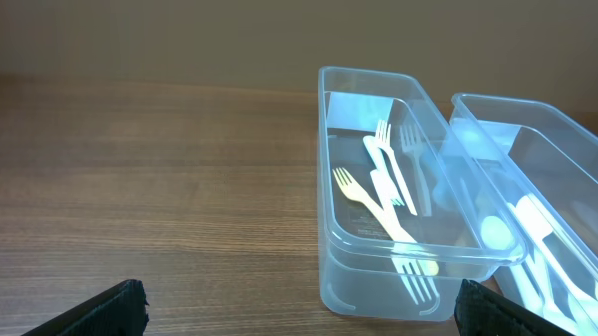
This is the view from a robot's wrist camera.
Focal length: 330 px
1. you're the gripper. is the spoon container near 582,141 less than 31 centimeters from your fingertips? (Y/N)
N.
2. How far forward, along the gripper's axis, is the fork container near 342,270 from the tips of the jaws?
0.101 meters.
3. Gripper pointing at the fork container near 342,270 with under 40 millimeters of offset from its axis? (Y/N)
N.
